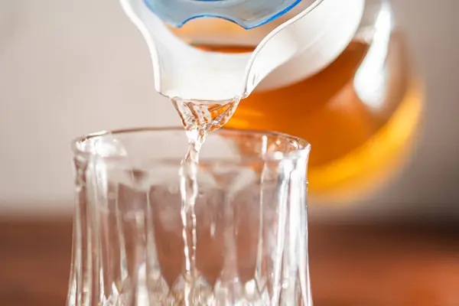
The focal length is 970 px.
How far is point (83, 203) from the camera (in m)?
0.327
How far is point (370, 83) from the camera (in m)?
0.456
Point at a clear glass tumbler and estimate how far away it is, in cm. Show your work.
Pixel: (223, 222)
Edge pixels: (74, 222), (306, 219)
Apparent size = sqrt((306 - 74)^2 + (222 - 219)^2) = 232 px
Physical size ≈ 7.7 cm
Depth = focal length * physical size / apparent size = 970 * 7.7 / 232 = 32.2 cm
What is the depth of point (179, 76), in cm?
38.0
